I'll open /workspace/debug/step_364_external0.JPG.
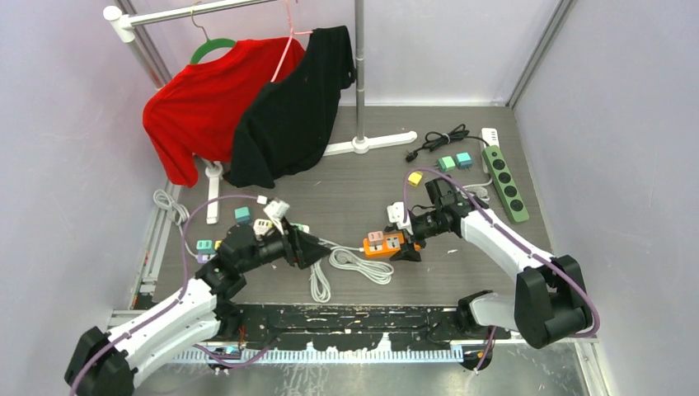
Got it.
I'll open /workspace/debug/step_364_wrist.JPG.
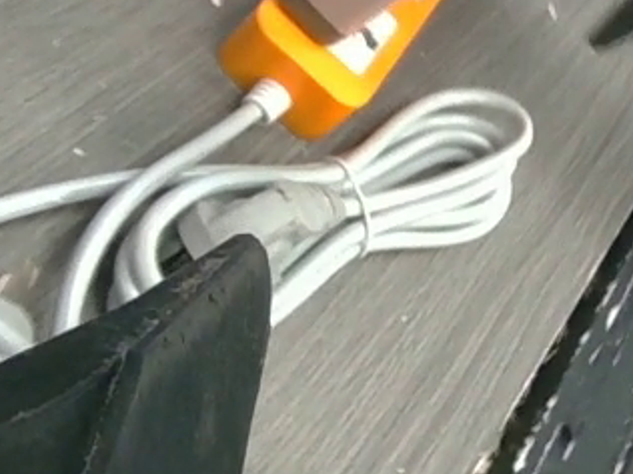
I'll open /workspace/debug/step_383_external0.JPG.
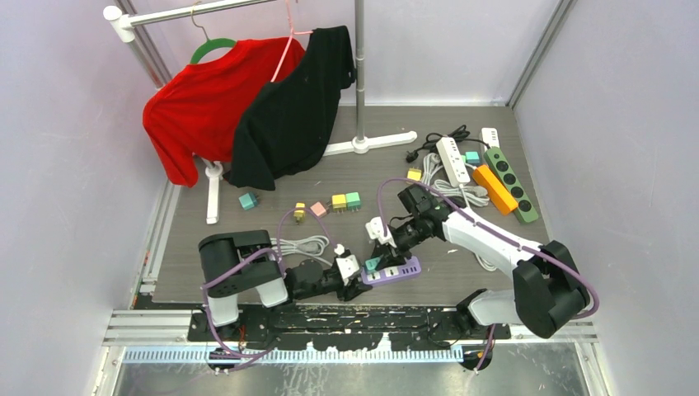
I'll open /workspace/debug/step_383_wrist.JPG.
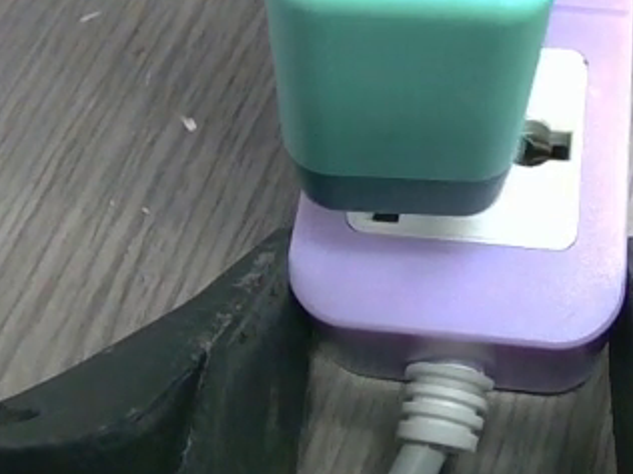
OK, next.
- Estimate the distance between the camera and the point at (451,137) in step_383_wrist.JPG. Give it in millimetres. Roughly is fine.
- 84 mm
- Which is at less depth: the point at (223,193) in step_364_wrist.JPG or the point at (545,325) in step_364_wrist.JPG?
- the point at (223,193) in step_364_wrist.JPG
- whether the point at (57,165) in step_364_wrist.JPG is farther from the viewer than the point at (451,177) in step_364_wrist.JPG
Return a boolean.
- false
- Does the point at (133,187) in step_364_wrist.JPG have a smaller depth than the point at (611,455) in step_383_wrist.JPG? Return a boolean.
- false
